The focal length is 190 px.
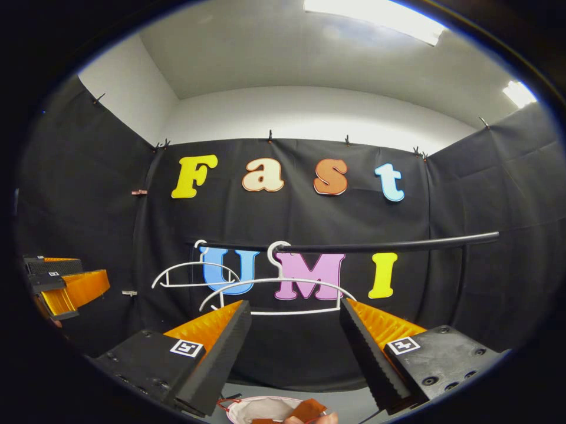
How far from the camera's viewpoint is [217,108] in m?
1.74

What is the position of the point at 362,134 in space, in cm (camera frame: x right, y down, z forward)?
(73.8, -83.6, 152.8)

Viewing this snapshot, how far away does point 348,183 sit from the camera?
1.03 m

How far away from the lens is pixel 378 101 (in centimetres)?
175.3

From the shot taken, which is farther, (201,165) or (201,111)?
(201,111)

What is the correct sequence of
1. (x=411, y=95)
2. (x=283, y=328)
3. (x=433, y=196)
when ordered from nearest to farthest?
(x=283, y=328) → (x=433, y=196) → (x=411, y=95)

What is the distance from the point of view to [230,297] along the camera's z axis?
835 millimetres

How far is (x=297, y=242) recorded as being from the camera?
0.92 meters

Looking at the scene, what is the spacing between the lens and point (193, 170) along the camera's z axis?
1.03 meters

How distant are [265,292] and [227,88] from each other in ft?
8.16

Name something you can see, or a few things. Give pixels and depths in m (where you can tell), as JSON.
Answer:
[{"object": "brown clothes", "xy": [306, 408]}, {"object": "rail", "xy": [386, 246], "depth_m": 0.263}, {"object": "hamper", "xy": [253, 409]}]

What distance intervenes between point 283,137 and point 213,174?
0.52m

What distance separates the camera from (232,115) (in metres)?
1.67

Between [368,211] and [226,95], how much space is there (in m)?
2.18

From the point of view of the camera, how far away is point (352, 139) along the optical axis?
3.916 feet

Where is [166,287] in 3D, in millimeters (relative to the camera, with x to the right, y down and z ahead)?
(-685, 488, 861)

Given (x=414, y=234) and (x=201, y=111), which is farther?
(x=201, y=111)

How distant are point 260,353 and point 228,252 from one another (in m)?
0.66
